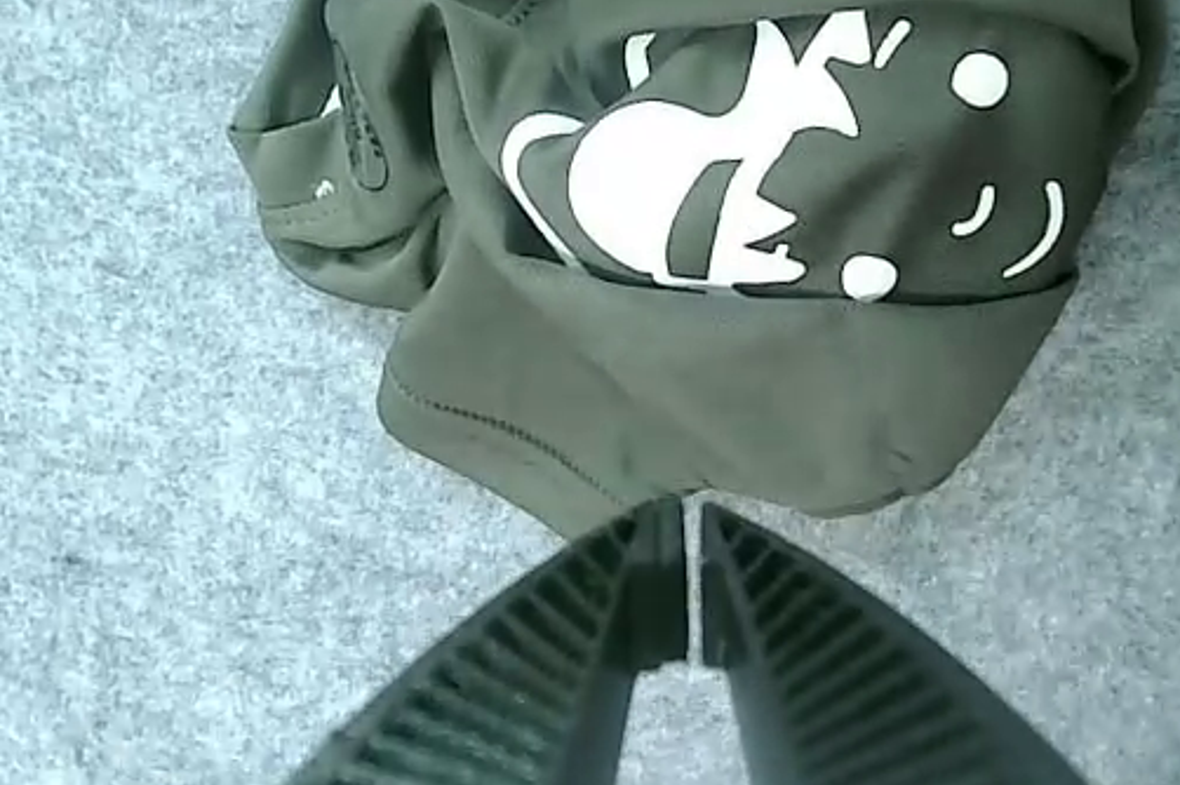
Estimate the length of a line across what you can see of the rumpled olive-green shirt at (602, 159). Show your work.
Physical size ≈ 18.9 cm
Edge pixels: (240, 159), (1113, 159)
Apparent size = 1113 − 240 = 873 px
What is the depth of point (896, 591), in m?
0.25
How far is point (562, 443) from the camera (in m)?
0.25
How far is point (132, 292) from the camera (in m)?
0.27
